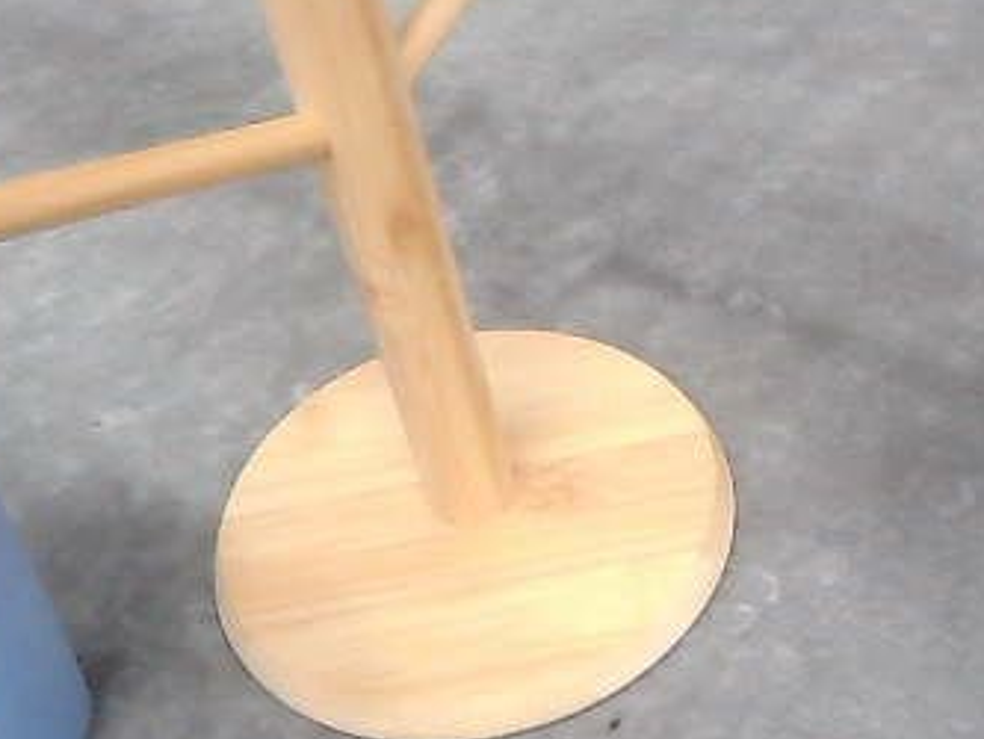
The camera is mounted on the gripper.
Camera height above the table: 288 millimeters
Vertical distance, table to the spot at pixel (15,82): 0 millimeters
